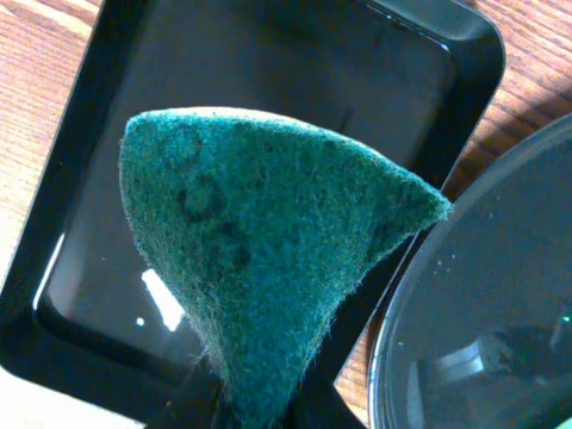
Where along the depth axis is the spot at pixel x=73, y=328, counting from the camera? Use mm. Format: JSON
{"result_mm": 238}
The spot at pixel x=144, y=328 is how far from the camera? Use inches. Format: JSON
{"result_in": 9.6}
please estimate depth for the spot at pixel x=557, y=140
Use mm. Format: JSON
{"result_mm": 241}
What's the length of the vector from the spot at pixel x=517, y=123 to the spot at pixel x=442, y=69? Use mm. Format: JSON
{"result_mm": 60}
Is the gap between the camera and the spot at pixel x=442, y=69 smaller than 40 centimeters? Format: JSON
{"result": true}
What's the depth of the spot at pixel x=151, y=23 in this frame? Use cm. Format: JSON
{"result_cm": 20.7}
